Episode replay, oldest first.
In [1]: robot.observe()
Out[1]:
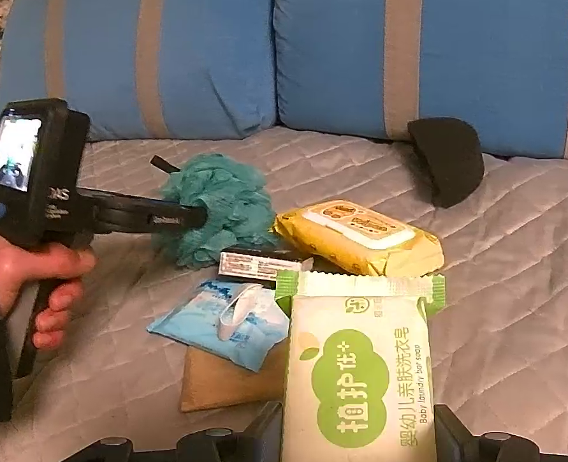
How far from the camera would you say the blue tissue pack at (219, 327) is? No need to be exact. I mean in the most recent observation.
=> approximately 36cm
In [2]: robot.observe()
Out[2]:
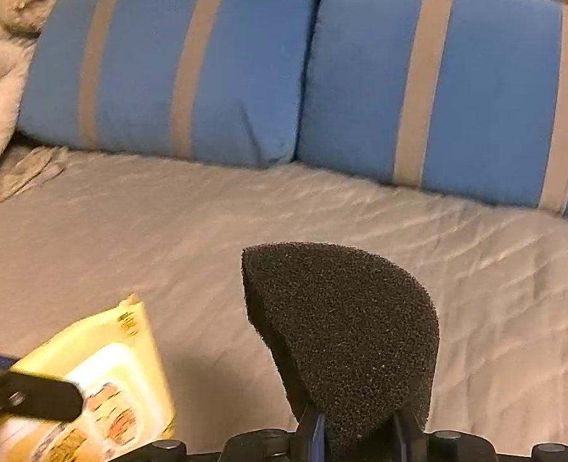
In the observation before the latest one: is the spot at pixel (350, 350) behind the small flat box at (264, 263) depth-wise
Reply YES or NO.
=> NO
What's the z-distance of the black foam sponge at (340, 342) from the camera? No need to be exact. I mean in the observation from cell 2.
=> approximately 15cm
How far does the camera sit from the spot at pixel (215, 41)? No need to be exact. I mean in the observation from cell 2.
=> approximately 76cm
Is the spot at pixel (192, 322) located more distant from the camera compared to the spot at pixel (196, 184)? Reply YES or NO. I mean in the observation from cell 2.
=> NO
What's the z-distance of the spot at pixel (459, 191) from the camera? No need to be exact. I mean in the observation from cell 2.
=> approximately 67cm
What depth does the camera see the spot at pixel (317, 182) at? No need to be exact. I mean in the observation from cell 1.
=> approximately 57cm
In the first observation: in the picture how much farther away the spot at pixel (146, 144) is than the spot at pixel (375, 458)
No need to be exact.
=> approximately 65cm
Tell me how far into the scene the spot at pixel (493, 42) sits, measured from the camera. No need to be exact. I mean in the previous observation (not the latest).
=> approximately 47cm
